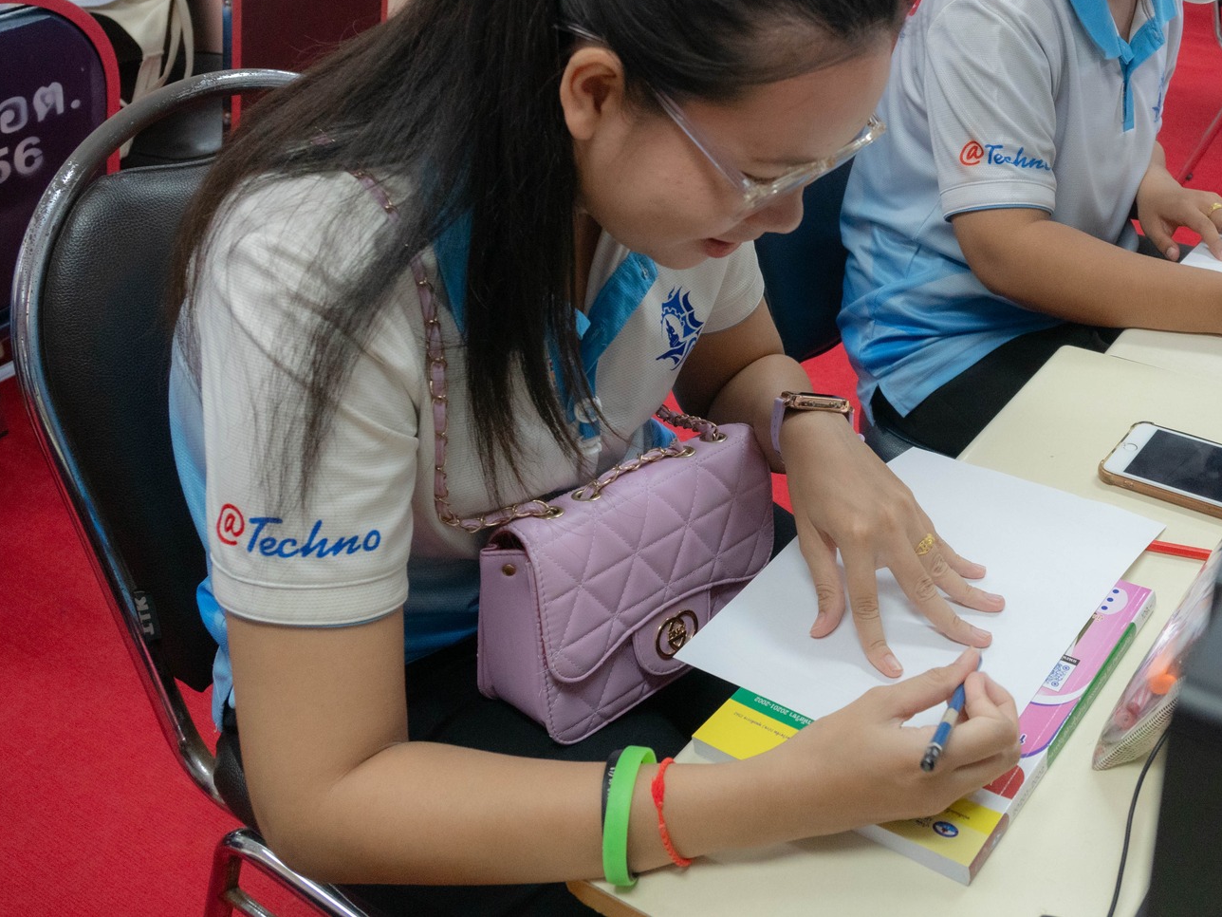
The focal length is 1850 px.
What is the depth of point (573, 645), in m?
1.141
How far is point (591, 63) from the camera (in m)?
1.064
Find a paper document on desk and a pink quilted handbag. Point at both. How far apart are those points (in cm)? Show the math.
Paper document on desk: at (984, 529), depth ≈ 124.7 cm
Pink quilted handbag: at (604, 564), depth ≈ 114.5 cm
Offset in the image plane ≈ 24.2 cm
Depth offset = 124.7 - 114.5 = 10.2 cm
Distance = sqrt(offset in the image plane^2 + depth offset^2) = sqrt(24.2^2 + 10.2^2) = 26.3 cm
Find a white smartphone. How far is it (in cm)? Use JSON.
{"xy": [1181, 469], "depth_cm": 134.2}
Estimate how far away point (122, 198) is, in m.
1.234
